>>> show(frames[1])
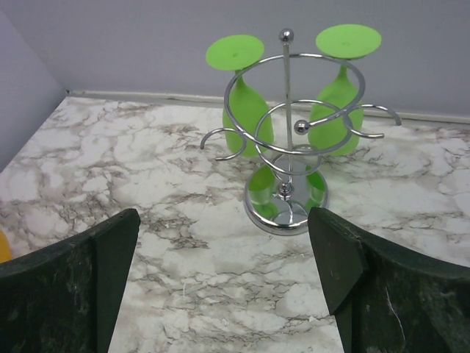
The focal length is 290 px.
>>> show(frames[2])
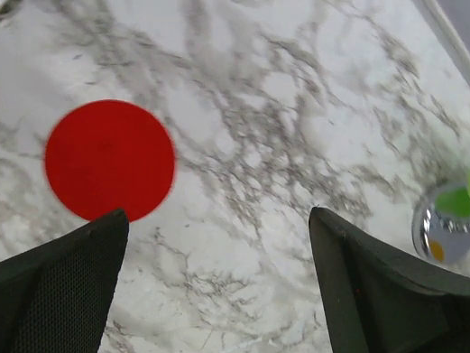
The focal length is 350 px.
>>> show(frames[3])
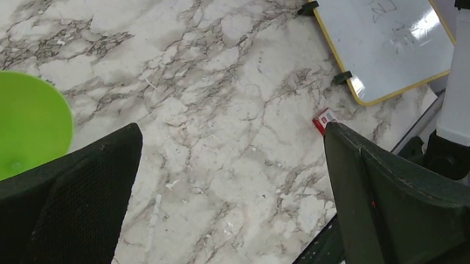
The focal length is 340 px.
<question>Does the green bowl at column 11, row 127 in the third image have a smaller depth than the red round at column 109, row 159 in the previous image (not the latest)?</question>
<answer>no</answer>
